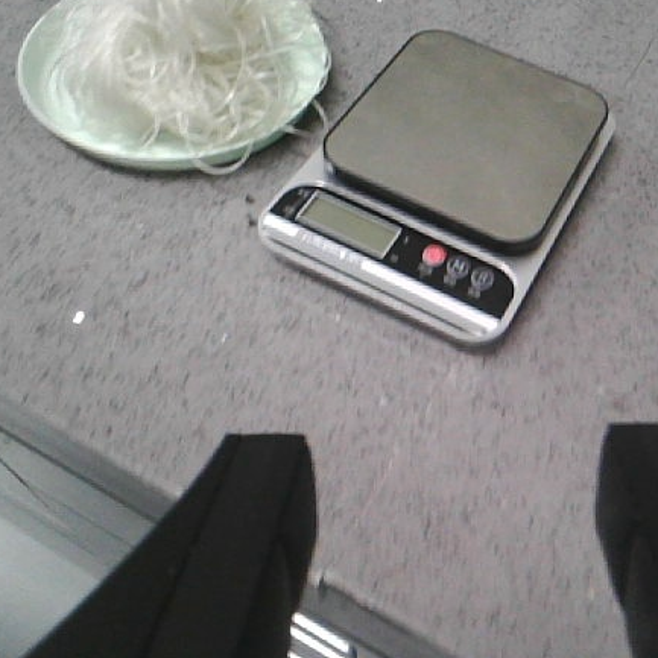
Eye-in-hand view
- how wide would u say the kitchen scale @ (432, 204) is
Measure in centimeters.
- 14.2 centimeters
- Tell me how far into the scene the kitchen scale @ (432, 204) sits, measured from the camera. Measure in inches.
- 16.1 inches
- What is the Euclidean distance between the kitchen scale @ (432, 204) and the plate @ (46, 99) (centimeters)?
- 24.3 centimeters
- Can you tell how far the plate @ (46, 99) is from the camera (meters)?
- 0.450 meters
